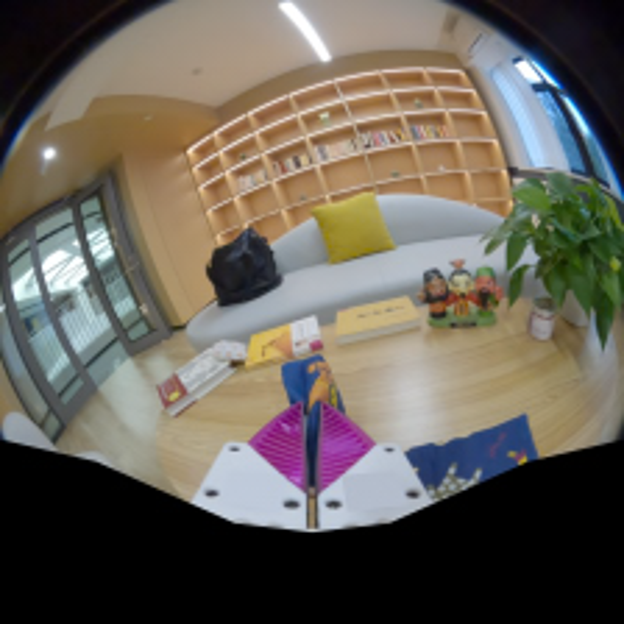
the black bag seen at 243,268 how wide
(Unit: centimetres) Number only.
35.5
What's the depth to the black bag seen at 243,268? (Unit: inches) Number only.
46.5
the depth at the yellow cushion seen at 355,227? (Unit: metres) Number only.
1.338
